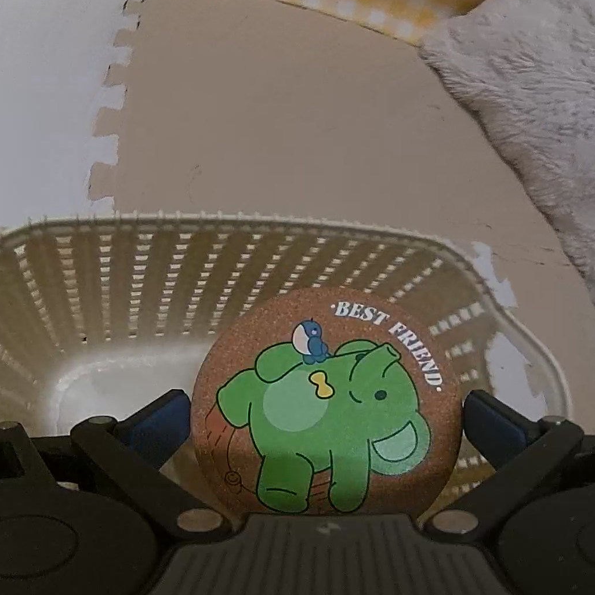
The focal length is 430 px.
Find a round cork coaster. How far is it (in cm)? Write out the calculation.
Pixel: (326, 401)
Opposite edges: (192, 400), (460, 402)
Apparent size = sqrt((460 - 192)^2 + (402 - 400)^2) = 268 px
Real size: about 9.0 cm
Distance from the camera = focal length * real size / apparent size = 430 * 9.0 / 268 = 14.4 cm
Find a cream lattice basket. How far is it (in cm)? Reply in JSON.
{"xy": [68, 322], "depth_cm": 14.9}
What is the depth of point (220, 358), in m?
0.142
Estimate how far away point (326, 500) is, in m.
0.121
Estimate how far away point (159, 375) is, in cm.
18.5
